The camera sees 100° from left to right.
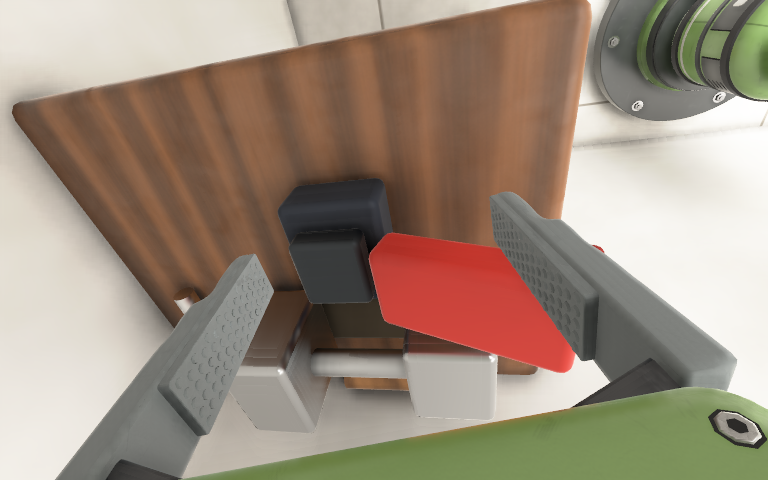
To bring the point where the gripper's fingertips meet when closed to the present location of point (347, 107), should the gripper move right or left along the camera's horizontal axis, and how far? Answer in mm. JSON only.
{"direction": "left", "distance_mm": 25}

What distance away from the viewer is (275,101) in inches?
10.48

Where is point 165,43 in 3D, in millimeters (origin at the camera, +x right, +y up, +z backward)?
(-325, 292, -485)

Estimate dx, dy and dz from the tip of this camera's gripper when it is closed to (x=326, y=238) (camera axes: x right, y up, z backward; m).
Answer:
(-0.041, 0.004, -0.109)

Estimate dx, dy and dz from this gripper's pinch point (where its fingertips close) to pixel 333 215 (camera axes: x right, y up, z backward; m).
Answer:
(-0.036, 0.023, -0.116)

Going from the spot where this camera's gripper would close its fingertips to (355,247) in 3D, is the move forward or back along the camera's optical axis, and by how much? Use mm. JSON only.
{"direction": "forward", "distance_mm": 101}

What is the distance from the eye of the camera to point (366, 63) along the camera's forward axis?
0.24 meters

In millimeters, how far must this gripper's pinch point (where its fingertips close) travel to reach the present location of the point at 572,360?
144

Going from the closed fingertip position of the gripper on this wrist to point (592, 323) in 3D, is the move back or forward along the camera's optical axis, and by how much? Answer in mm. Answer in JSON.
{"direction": "back", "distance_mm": 68}

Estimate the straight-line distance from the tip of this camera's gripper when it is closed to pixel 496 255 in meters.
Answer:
0.09

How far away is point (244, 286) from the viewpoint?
5.10 inches

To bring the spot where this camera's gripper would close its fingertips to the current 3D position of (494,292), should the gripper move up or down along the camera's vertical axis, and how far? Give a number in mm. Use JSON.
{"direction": "down", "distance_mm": 27}

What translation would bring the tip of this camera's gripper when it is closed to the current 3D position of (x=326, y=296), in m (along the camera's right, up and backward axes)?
(-0.045, -0.046, -0.134)

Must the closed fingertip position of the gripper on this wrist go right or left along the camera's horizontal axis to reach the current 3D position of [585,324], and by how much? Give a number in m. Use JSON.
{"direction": "right", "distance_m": 0.053}

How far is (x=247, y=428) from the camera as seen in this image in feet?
1.39

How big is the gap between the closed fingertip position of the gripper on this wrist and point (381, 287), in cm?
9.4

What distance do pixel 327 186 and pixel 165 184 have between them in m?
0.17

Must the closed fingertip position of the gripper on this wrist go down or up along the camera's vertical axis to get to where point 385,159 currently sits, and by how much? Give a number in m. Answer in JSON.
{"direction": "up", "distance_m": 0.073}

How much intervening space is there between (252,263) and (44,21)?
0.43m

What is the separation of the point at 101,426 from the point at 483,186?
0.895 ft
